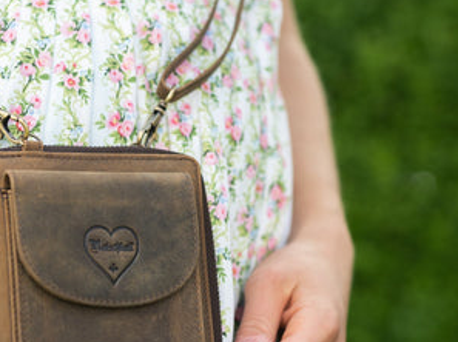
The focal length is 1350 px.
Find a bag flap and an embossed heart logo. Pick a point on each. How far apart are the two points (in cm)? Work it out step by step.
Bag flap: at (105, 233), depth ≈ 62.8 cm
Embossed heart logo: at (111, 250), depth ≈ 62.8 cm
Difference in the image plane ≈ 0.8 cm
Depth difference = 62.8 - 62.8 = 0.0 cm
Straight-line distance = √(difference in the image plane² + depth difference²) = √(0.8² + 0.0²) = 0.8 cm
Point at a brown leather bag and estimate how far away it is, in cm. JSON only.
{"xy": [108, 339], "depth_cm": 62.2}
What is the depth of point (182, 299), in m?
0.644
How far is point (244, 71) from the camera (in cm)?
76.4
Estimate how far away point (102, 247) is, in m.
0.626
